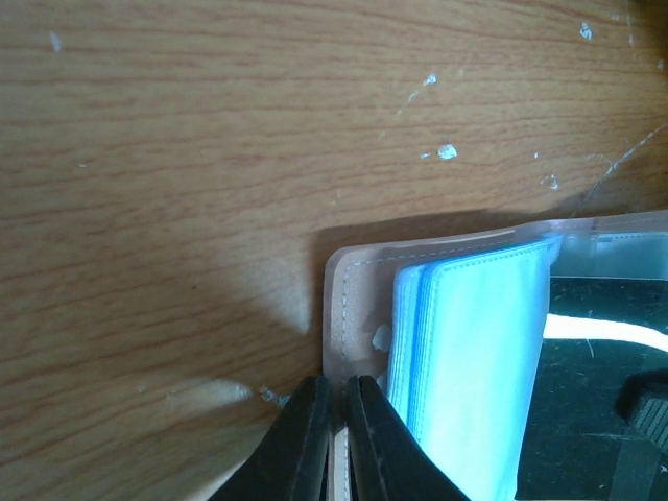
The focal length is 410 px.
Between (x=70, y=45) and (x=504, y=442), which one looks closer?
(x=70, y=45)

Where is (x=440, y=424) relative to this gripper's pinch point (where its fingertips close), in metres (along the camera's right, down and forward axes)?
(0.027, 0.009, 0.008)

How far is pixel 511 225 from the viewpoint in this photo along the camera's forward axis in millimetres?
123

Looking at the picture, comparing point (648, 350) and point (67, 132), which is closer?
point (67, 132)

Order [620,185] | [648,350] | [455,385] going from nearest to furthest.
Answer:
1. [455,385]
2. [648,350]
3. [620,185]

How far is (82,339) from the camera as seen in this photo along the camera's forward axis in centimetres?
7.0

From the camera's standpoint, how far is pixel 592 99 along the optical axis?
133 mm

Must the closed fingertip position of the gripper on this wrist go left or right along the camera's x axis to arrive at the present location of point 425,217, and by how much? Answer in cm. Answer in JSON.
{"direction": "right", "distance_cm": 2.3}

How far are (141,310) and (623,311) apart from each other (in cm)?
13.6

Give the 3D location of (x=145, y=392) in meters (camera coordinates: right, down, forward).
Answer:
(-0.035, 0.027, 0.077)

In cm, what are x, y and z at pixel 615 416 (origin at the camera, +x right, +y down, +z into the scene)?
(9.5, 5.5, 13.5)

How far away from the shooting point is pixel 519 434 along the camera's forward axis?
0.128m

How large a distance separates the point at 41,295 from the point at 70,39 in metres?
0.040

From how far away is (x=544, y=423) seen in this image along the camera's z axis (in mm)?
133

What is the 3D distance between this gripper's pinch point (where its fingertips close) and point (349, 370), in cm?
0.8

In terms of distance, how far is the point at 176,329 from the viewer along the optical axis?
0.078 metres

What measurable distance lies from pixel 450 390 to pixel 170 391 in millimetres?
66

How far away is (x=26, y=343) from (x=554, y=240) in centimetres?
12.7

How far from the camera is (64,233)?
65mm

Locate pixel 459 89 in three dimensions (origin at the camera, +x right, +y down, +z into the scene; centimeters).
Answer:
(3.3, -4.1, 10.3)

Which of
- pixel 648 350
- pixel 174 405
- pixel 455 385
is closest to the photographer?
pixel 174 405

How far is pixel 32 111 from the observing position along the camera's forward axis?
0.199 ft

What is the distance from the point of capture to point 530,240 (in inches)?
4.75

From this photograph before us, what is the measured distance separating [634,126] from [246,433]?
0.168m

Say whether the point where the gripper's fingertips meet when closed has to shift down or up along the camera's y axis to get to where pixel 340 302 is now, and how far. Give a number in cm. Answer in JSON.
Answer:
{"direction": "up", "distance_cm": 2.3}

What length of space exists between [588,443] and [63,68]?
173mm

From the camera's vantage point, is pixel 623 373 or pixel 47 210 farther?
pixel 623 373
